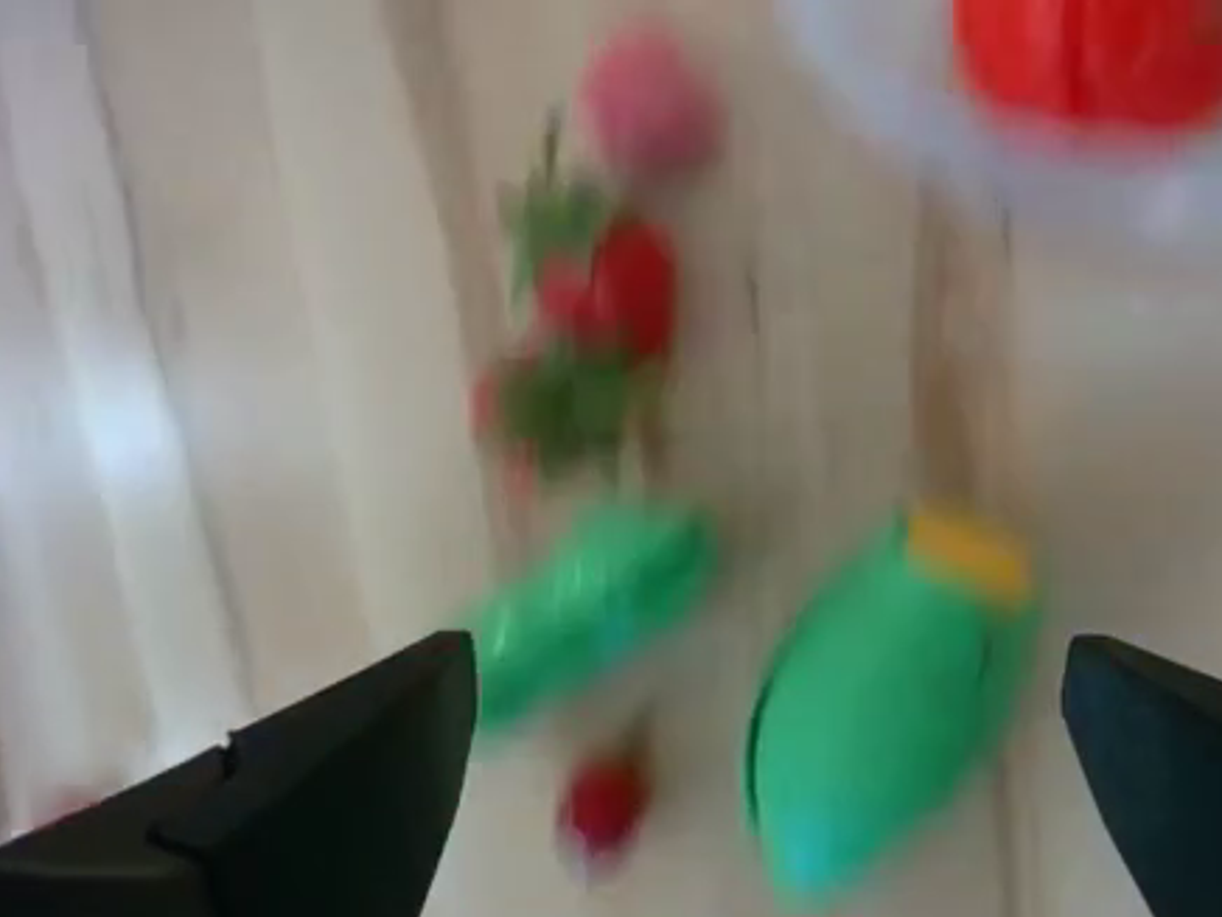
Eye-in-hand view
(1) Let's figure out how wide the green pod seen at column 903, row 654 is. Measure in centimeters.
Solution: About 4.3 cm
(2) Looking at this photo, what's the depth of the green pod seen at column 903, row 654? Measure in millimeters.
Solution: About 165 mm
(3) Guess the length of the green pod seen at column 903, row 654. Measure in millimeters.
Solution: About 79 mm
